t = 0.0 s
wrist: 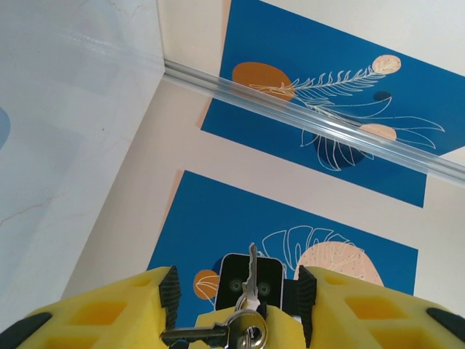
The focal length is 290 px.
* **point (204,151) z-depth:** 703 mm
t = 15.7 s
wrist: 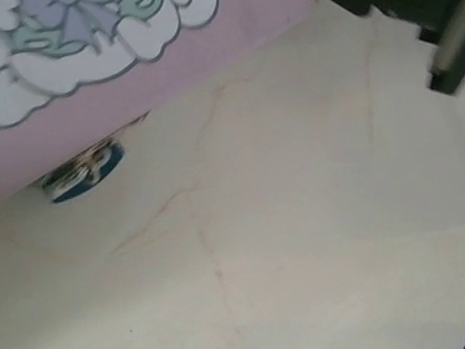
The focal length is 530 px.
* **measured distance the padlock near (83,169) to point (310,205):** 115 mm
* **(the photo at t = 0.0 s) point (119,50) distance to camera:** 431 mm
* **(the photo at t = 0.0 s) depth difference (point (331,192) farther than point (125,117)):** 174 mm
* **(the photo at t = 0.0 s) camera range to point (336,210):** 710 mm
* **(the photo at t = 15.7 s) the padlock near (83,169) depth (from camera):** 169 mm
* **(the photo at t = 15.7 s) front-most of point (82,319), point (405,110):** Point (82,319)
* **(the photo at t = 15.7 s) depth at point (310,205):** 245 mm
